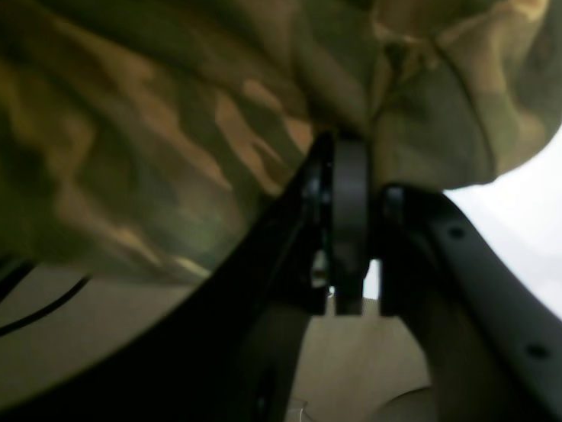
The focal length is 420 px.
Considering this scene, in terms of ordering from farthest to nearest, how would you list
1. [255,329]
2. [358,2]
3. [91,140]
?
[91,140], [358,2], [255,329]

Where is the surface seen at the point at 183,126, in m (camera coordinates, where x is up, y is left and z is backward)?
(0.029, 0.032, -0.149)

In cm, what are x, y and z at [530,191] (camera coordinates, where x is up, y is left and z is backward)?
(0.7, -9.6, -14.6)

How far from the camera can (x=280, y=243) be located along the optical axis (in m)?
0.08

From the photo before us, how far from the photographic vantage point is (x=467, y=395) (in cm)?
6.4

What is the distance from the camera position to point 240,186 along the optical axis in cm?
15.0

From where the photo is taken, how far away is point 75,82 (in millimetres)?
152

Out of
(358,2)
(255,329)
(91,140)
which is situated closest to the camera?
(255,329)

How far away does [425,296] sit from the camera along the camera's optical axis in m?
0.08

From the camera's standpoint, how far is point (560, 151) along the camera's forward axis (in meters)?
0.14

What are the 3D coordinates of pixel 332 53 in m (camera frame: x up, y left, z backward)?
(0.044, -0.015, -0.116)

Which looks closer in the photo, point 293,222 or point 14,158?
point 293,222

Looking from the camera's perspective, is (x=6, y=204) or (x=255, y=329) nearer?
(x=255, y=329)

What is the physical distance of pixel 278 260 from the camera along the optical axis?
3.04 inches

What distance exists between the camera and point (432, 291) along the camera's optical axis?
0.07 m

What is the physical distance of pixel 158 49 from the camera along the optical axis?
0.452 feet

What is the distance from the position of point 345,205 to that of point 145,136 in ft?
0.29

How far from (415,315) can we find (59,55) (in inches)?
5.40

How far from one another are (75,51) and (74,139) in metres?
0.03

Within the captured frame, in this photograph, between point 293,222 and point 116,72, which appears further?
point 116,72

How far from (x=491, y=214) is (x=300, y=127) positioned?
0.276 ft

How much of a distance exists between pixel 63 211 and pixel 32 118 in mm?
34
